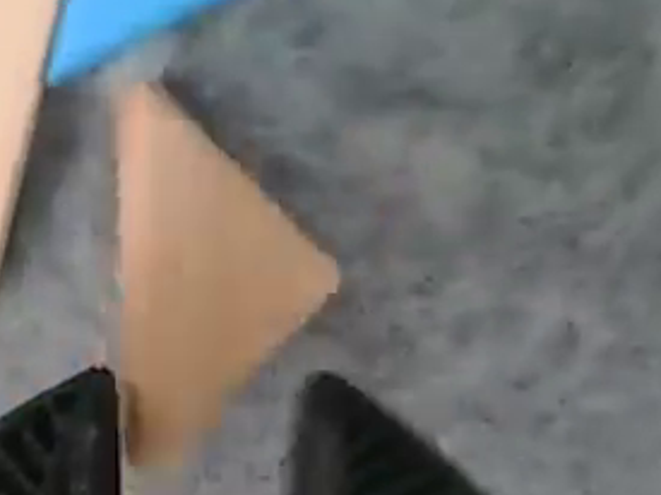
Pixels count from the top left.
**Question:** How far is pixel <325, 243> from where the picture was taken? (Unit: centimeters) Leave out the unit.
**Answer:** 13.4

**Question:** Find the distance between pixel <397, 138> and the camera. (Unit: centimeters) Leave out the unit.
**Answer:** 12.8

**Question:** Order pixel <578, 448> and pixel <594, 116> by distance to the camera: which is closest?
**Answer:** pixel <594, 116>

